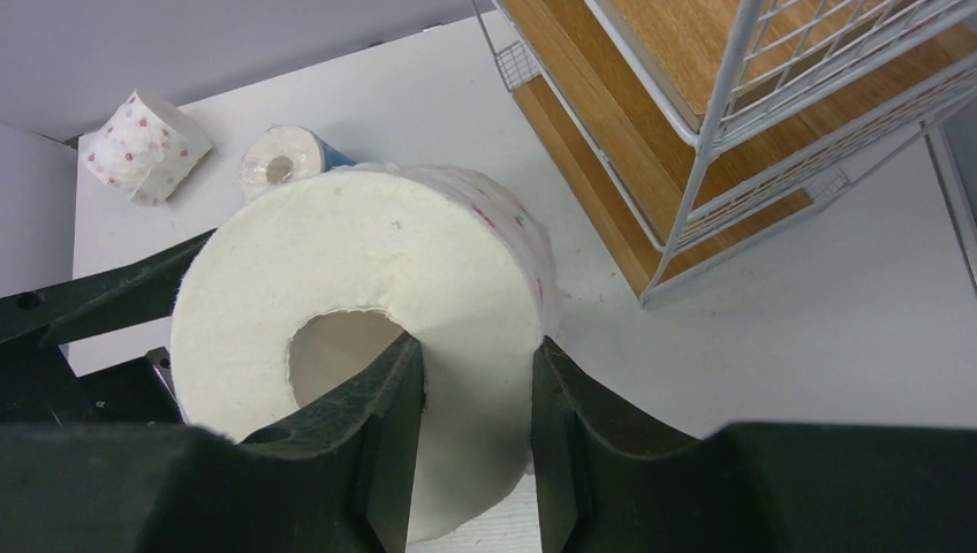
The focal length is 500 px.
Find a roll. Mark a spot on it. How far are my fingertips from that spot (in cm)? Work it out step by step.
Where the fingertips would meet: pixel (474, 337), depth ≈ 14.9 cm
Roll: pixel (151, 143), depth ≈ 63.8 cm
Ahead = object depth - fingertip depth = 63.8 - 14.9 = 48.9 cm
Right of the fingertips ≈ -42.7 cm
Down from the fingertips ≈ -18.9 cm
Straight-line distance = √(ahead² + right² + down²) = √(48.9² + (-42.7)² + (-18.9)²) = 67.6 cm
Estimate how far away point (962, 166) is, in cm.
47.8
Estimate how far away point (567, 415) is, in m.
0.083
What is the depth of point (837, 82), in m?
0.134
